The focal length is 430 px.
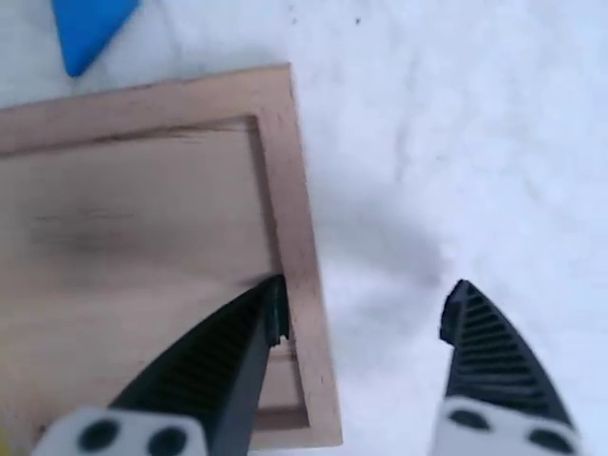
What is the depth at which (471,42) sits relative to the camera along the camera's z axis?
98 millimetres

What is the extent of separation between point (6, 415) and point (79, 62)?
126 millimetres

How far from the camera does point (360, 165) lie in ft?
0.367

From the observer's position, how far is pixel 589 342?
138 millimetres

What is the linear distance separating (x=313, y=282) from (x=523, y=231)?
60mm

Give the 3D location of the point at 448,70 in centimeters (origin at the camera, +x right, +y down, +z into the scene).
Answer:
(3.2, -3.7, 10.1)

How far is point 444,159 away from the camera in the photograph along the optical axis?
0.110 meters

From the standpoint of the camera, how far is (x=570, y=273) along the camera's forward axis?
0.126 meters

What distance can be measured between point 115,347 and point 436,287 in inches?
4.01

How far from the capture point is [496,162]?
0.110 m

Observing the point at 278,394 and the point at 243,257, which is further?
the point at 278,394

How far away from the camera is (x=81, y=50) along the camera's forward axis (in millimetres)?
98

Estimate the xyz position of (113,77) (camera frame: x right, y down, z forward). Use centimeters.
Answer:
(-4.8, -3.6, 10.3)

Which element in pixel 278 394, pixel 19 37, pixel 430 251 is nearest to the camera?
pixel 19 37

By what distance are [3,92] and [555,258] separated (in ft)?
0.495

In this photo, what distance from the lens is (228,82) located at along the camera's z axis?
97 millimetres

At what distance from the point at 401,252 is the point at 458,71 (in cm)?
5.0

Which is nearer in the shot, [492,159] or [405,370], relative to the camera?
[492,159]

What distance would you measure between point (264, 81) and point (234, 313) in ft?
0.185

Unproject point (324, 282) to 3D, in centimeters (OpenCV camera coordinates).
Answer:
(0.3, 1.6, 12.8)

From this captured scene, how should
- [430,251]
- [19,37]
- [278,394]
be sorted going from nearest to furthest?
1. [19,37]
2. [430,251]
3. [278,394]

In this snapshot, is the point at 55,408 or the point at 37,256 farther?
the point at 55,408

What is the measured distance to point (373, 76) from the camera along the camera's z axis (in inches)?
4.02
